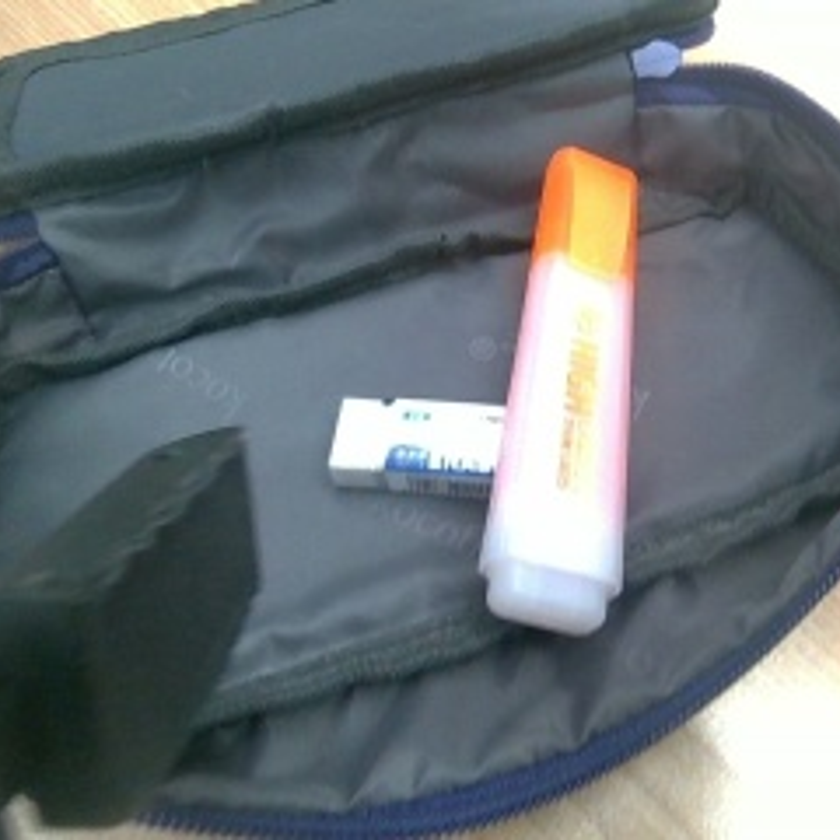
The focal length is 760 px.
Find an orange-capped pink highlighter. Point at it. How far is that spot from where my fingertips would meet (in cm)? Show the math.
Where the fingertips would meet: at (562, 463), depth ≈ 11.2 cm
Orange-capped pink highlighter: at (551, 533), depth ≈ 13.3 cm
Forward = object depth - fingertip depth = 13.3 - 11.2 = 2.1 cm
Right of the fingertips ≈ 0.0 cm
Down from the fingertips ≈ 1.3 cm
Distance = √(forward² + right² + down²) = √(2.1² + 0.0² + 1.3²) = 2.5 cm
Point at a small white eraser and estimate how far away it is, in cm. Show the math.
Position in the image: (414, 446)
Edge pixels: (413, 493), (419, 399)
Apparent size = √((419 - 413)² + (493 - 399)²) = 94 px
True size ≈ 2.0 cm
Distance from the camera = focal length × true size / apparent size = 760 × 2.0 / 94 = 16.2 cm
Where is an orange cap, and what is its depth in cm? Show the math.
Position in the image: (589, 201)
Edge pixels: (544, 205), (634, 220)
Apparent size = √((634 - 544)² + (220 - 205)²) = 91 px
True size ≈ 2.2 cm
Distance from the camera = focal length × true size / apparent size = 760 × 2.2 / 91 = 18.4 cm
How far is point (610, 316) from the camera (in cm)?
16.4
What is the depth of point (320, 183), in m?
0.193
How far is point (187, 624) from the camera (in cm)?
7.5
